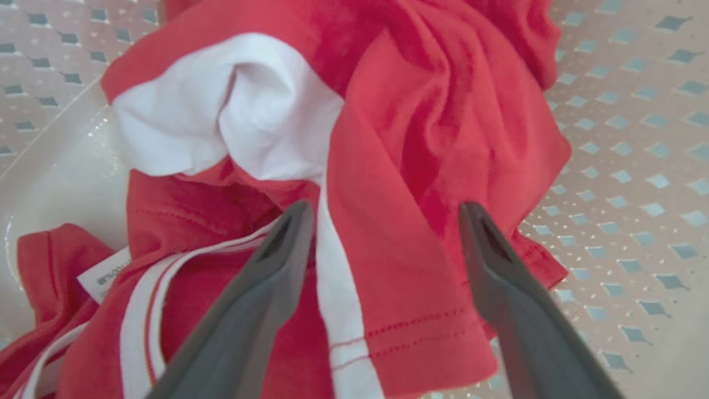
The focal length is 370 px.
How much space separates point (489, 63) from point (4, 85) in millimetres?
119

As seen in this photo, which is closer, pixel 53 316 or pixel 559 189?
pixel 53 316

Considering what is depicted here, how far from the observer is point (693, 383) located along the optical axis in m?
0.101

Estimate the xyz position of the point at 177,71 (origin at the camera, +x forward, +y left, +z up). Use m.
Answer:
(0.086, 0.041, 0.030)

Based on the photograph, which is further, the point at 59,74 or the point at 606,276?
the point at 606,276

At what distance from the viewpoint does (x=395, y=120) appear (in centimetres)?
9.1

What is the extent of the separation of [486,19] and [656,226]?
10.3 cm

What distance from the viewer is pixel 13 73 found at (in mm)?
87

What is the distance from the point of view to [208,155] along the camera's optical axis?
100mm

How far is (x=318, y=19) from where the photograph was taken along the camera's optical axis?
8.6cm

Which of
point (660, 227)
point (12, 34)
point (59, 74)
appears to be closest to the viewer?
point (12, 34)

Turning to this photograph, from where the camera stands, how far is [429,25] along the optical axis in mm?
89

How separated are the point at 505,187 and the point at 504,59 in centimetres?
3.5

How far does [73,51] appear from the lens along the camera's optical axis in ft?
0.319

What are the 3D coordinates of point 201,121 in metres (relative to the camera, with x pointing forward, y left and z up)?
(0.091, 0.037, 0.019)

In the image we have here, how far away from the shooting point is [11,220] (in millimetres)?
113

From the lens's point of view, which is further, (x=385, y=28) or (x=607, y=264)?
(x=607, y=264)

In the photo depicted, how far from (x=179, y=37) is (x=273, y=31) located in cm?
2.4

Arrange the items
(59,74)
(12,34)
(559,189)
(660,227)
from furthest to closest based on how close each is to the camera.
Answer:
(559,189)
(660,227)
(59,74)
(12,34)

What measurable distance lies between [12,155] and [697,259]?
215 millimetres

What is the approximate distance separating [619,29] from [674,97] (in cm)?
3.0

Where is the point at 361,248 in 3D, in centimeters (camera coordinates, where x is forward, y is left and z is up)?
(9.1, -0.2, -1.2)

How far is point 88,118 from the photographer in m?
0.119
